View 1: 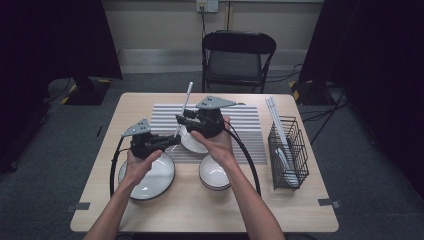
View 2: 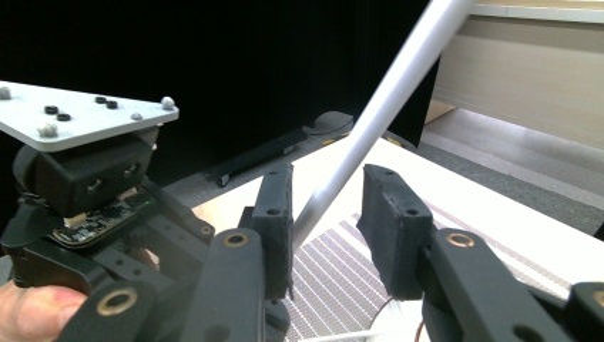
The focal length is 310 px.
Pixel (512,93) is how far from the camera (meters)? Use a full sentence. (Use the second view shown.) Measured from the camera, pixel (512,93) is 1.35 m away.
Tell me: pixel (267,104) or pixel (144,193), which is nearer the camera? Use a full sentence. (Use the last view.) Looking at pixel (267,104) and pixel (144,193), the camera sits closer to pixel (144,193).
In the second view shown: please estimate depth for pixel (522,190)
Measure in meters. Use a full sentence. The estimated depth of pixel (522,190) from the camera is 1.40 m.
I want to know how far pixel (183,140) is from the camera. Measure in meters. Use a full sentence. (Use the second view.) The estimated depth of pixel (183,140) from the camera is 1.36 m.
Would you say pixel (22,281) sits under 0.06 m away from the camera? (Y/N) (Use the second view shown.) N
